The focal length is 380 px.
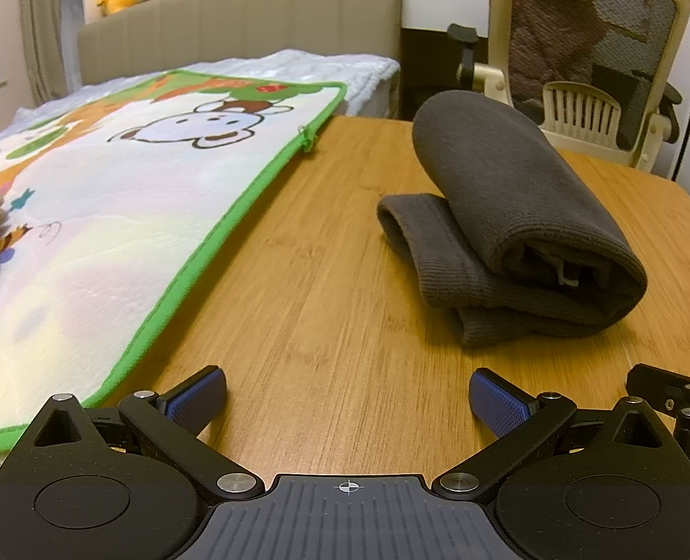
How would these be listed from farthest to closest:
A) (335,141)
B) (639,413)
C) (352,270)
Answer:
(335,141) > (352,270) > (639,413)

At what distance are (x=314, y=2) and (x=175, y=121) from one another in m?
0.967

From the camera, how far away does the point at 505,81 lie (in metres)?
0.699

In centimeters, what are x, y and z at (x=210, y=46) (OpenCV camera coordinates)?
(-52.5, -91.2, 123.3)

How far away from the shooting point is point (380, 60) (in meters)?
1.015

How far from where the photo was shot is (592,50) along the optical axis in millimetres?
592

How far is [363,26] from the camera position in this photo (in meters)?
1.101

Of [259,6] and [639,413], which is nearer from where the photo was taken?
[639,413]

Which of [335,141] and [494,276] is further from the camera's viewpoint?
[335,141]

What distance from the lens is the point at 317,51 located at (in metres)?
1.179

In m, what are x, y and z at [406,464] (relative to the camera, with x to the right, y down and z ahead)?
(0.024, 0.071, 0.135)

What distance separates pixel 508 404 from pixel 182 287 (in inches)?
6.48

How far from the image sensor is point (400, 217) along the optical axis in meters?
0.201

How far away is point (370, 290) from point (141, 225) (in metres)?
0.170

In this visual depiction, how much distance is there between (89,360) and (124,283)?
5.8 cm

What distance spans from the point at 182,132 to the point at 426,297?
1.247 ft

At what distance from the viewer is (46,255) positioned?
9.06 inches

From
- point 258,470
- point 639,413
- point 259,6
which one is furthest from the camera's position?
point 259,6

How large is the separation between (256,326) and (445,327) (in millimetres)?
96

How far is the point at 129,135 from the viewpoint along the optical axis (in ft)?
1.387

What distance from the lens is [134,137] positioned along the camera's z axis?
0.410 m

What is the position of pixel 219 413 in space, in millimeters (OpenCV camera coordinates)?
(-54, 57, 152)
